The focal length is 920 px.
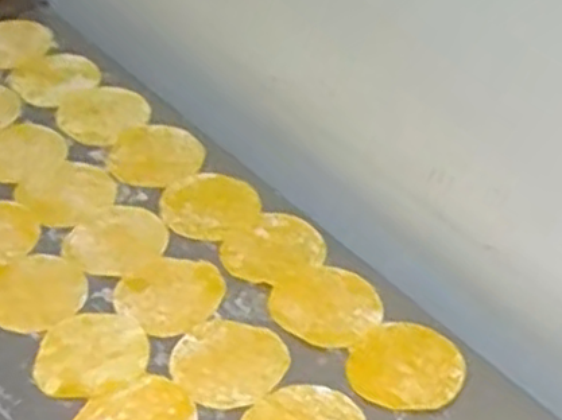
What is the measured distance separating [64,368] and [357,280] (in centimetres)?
23.8

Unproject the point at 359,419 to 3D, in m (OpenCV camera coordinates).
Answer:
(0.055, 0.147, 0.642)

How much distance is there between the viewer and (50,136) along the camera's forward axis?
80.3cm

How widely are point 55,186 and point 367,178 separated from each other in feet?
0.968

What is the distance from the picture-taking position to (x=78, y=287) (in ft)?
2.293

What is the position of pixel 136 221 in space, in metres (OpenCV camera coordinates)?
(-0.119, 0.009, 0.752)

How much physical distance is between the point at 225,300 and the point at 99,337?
0.101 meters

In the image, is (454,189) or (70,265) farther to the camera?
(454,189)

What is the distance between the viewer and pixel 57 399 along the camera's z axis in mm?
629

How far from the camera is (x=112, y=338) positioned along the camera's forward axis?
673 mm

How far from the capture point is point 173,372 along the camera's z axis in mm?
650

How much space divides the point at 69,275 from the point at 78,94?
0.207 m

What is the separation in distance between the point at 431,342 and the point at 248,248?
159 millimetres

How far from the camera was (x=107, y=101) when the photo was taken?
83.0cm

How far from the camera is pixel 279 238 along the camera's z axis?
74.6 centimetres

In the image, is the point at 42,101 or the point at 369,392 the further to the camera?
the point at 42,101

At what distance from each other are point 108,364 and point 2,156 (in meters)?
0.229

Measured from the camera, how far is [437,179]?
33.34 inches

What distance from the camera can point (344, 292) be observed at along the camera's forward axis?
0.716 meters

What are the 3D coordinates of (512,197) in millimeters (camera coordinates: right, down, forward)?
(200, -10, 832)
